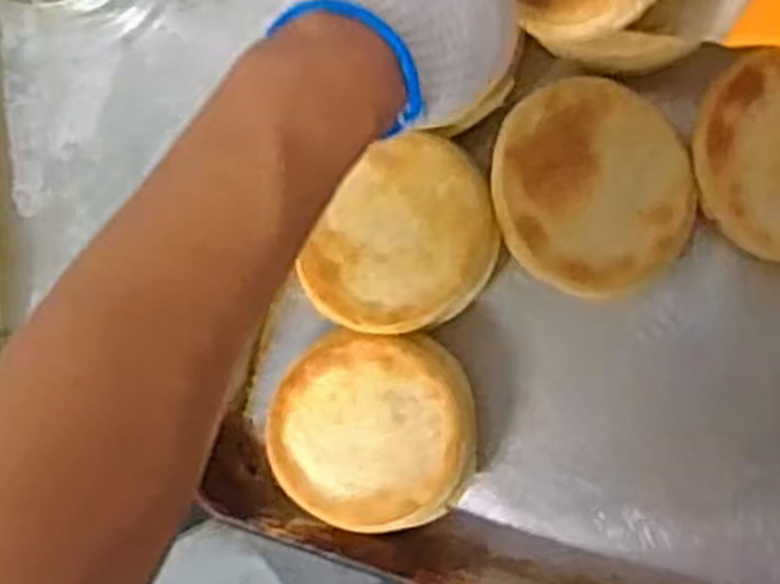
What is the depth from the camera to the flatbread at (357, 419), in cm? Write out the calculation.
Opposite edges: (264, 431), (478, 431)
True span parallel to the image plane ≈ 11.3 cm
Apparent span = 478 - 264 = 214 px
Focal length ≈ 1050 px
Depth = focal length * true span / apparent span = 1050 * 11.3 / 214 = 55.4 cm
